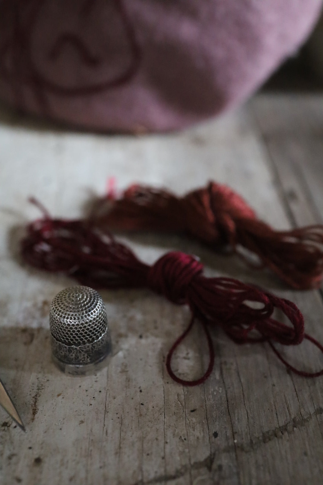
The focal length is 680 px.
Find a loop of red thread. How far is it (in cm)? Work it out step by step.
Position in the image: (176, 345)
Edge pixels: (185, 385), (202, 321)
Size in the image = √((202 - 185)² + (385 - 321)²) = 66 px
Actual size ≈ 1.9 cm
Depth = focal length × actual size / size in the image = 680 × 1.9 / 66 = 19.6 cm
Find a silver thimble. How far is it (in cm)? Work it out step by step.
Position in the image: (78, 330)
Edge pixels: (76, 286), (81, 373)
Size in the image = √((81 - 76)² + (373 - 286)²) = 87 px
Actual size ≈ 2.4 cm
Depth = focal length × actual size / size in the image = 680 × 2.4 / 87 = 18.8 cm
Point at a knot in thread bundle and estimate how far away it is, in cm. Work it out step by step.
Position in the image: (174, 275)
Edge pixels: (156, 292), (193, 257)
Size in the image = √((193 - 156)² + (292 - 257)²) = 51 px
Actual size ≈ 1.6 cm
Depth = focal length × actual size / size in the image = 680 × 1.6 / 51 = 21.3 cm
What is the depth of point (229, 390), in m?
0.189
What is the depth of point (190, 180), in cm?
26.9
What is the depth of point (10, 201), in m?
0.248
